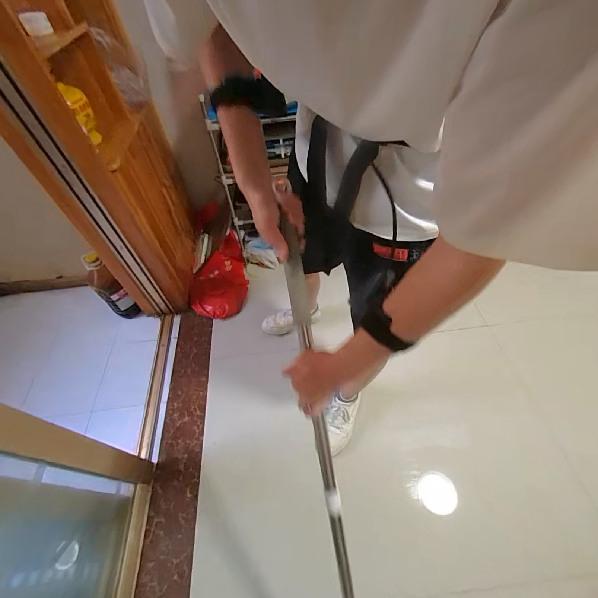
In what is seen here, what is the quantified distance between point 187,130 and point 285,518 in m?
1.579

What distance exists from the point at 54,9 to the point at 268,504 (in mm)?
1514

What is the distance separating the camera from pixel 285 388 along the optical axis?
51.25 inches

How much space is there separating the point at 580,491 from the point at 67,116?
1.766 metres

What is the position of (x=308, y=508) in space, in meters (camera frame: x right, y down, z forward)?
(0.031, 0.722, 1.008)

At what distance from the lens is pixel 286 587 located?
0.848m

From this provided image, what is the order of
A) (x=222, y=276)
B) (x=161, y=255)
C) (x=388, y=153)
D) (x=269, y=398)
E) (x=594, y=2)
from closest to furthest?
(x=594, y=2) → (x=388, y=153) → (x=161, y=255) → (x=269, y=398) → (x=222, y=276)

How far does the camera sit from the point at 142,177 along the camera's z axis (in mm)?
1025

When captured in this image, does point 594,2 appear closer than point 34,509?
Yes

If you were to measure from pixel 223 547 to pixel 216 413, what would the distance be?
404 millimetres

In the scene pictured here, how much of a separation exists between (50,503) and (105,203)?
850mm

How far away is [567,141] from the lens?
0.158m

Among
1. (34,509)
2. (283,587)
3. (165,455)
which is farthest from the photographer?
(165,455)

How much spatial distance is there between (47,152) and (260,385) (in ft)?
3.405

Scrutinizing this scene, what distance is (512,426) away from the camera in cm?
107.1

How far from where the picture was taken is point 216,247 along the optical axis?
1.469 metres

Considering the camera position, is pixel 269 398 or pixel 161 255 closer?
pixel 161 255

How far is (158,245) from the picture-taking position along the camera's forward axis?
3.593 ft

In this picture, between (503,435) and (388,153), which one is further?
(503,435)

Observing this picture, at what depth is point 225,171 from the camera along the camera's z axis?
109.1 centimetres

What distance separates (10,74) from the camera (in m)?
0.604

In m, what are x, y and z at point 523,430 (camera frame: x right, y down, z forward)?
(0.811, 0.477, 1.056)

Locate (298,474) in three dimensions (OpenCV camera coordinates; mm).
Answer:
(-2, 651, 1085)
